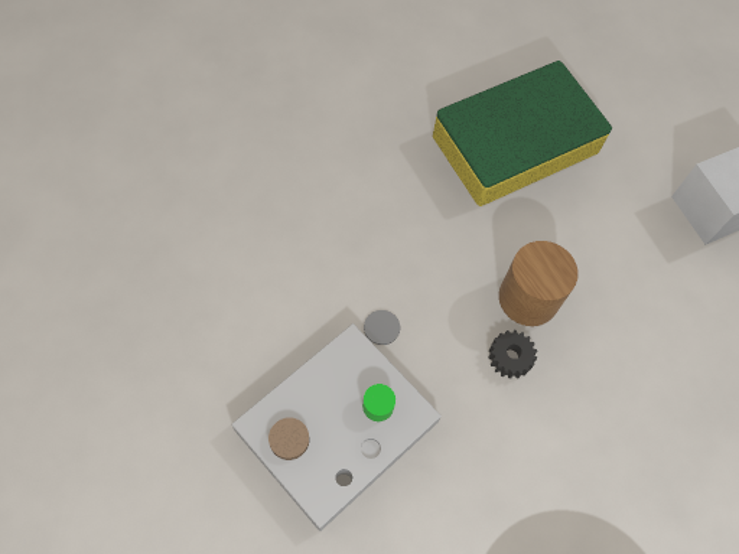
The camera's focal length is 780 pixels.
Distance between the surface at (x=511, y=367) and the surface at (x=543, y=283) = 6 cm
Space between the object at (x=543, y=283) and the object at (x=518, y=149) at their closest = 6 cm
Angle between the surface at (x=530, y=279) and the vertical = 90°
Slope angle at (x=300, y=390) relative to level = 0°
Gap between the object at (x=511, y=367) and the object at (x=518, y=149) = 10 cm
